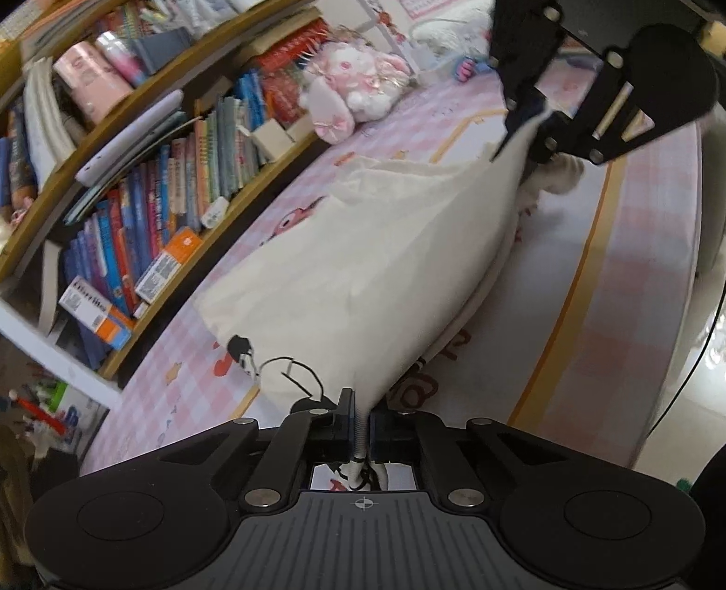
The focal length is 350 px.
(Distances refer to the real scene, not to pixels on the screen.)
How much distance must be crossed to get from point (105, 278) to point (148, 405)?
0.278 metres

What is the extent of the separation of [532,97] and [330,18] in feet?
2.420

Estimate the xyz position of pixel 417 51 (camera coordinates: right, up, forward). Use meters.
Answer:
(0.102, 0.467, 0.540)

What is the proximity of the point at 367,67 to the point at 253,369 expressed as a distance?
55.2 cm

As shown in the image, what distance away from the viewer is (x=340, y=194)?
1.232 feet

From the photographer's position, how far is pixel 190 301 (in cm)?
51.2

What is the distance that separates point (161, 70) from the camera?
41.3 centimetres

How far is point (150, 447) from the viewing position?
12.58 inches

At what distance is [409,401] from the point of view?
18.9 centimetres

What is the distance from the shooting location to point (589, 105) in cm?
11.8

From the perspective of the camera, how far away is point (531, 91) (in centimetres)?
14.7

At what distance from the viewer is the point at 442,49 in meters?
0.544

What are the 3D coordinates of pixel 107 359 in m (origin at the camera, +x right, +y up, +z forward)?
(-0.478, -0.114, 0.515)

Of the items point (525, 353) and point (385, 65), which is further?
point (385, 65)

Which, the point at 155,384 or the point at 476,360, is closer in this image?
the point at 476,360

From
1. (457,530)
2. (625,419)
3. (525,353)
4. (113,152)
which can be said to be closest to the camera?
(457,530)

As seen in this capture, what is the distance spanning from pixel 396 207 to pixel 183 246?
0.413 metres

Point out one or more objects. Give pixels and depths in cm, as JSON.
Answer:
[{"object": "cream white garment", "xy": [365, 251], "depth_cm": 29.2}, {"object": "curved wooden bookshelf", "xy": [195, 257], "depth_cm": 54.4}, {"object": "pink checked table", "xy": [645, 270], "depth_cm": 14.8}, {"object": "pink plush toy", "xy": [356, 93], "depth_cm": 53.5}]
